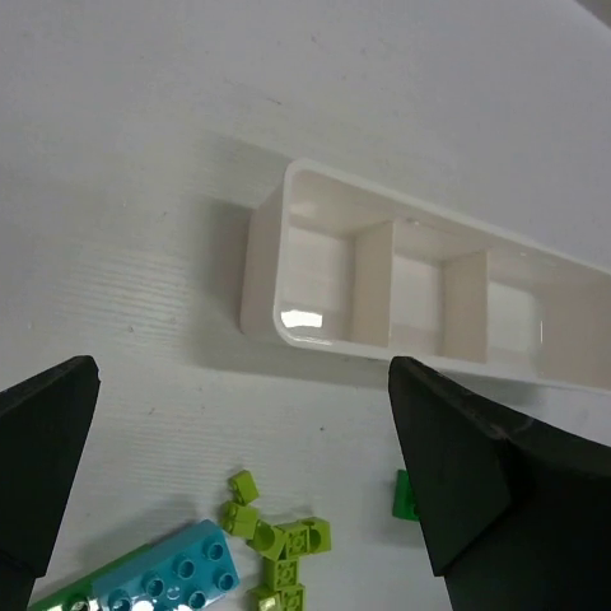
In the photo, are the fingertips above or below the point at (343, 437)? In the photo, the fingertips are above the point at (343, 437).
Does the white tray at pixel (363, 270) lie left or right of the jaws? From the hand's current position, the white tray at pixel (363, 270) is to the right.
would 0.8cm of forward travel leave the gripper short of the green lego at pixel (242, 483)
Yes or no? yes
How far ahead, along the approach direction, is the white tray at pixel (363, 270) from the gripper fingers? The approach depth from the fingertips to the white tray at pixel (363, 270) is about 5.7in.
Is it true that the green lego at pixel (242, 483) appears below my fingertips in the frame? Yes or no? Yes.
